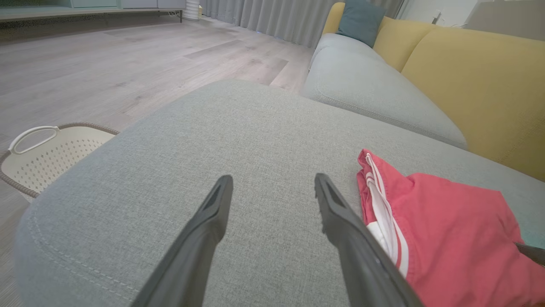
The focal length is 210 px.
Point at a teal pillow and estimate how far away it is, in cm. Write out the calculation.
Location: (359, 21)
Edge pixels: (342, 14), (379, 27)
Size in pixels = √((379 − 342)² + (27 − 14)²) = 39 px
Physical size ≈ 44.1 cm
Distance from the camera = focal length × physical size ÷ size in pixels = 210 × 44.1 ÷ 39 = 237.5 cm
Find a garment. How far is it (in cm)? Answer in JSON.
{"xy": [447, 230], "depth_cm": 20.0}
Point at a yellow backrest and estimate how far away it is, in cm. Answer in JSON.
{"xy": [468, 85], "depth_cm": 78.6}
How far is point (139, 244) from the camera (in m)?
0.17
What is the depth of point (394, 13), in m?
2.87
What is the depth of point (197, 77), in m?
1.37
